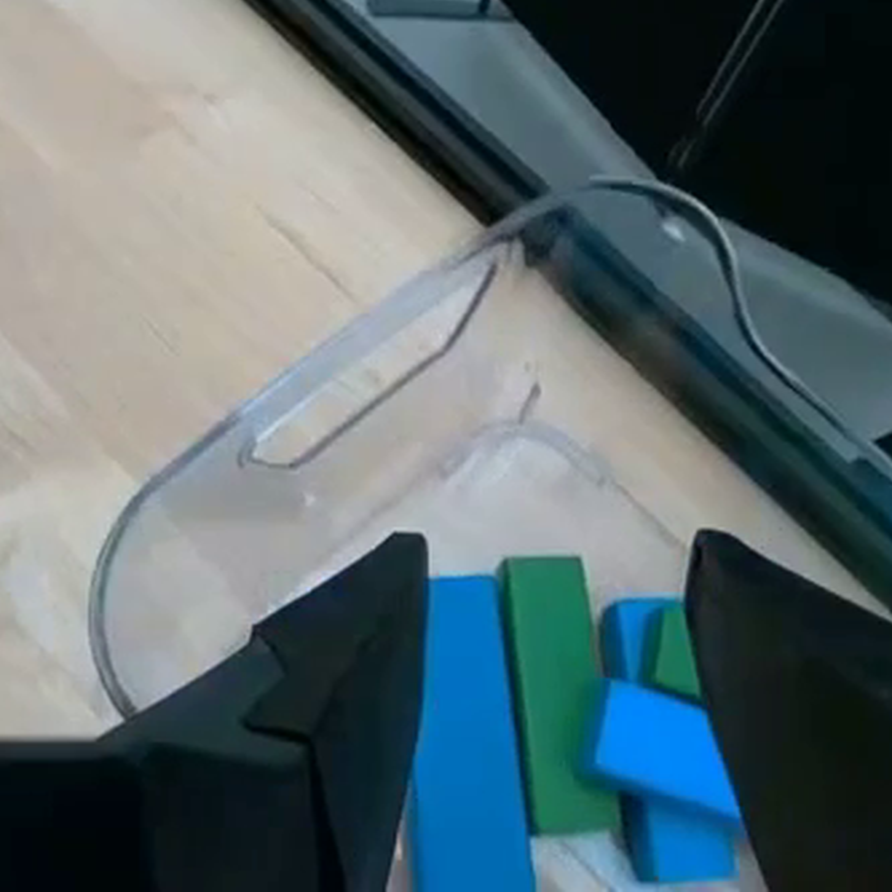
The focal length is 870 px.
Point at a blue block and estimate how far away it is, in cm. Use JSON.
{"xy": [467, 826], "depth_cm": 21.7}
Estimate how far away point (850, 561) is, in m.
0.30
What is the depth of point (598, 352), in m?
0.32
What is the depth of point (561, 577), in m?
0.25
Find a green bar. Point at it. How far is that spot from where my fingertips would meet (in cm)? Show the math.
Where the fingertips would meet: pixel (574, 562), depth ≈ 10.9 cm
Green bar: pixel (545, 593), depth ≈ 25.0 cm
Forward = object depth - fingertip depth = 25.0 - 10.9 = 14.1 cm
Right of the fingertips ≈ 0.5 cm
Down from the fingertips ≈ 3.3 cm
Total distance = √(forward² + right² + down²) = √(14.1² + 0.5² + 3.3²) = 14.5 cm
